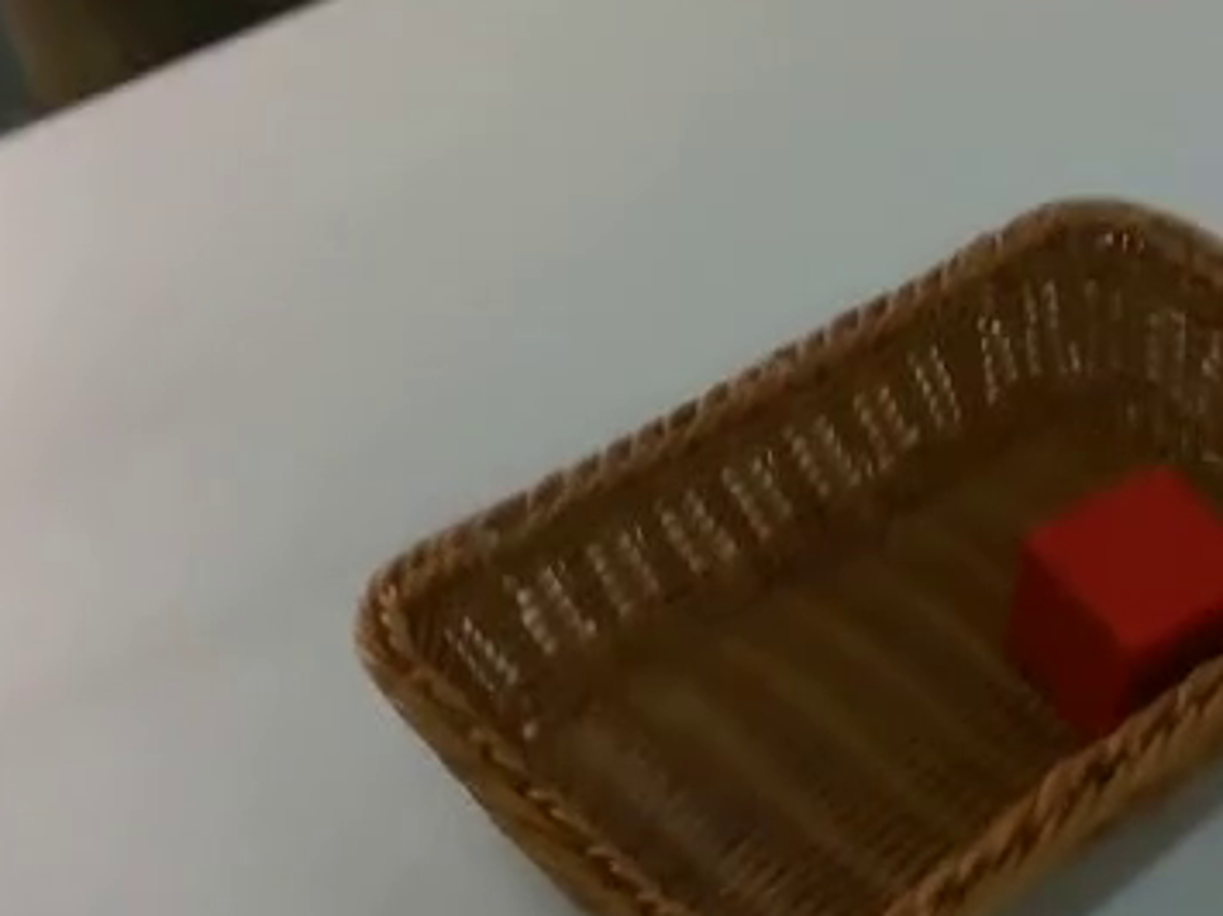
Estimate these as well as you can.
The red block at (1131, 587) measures 0.069 m across.
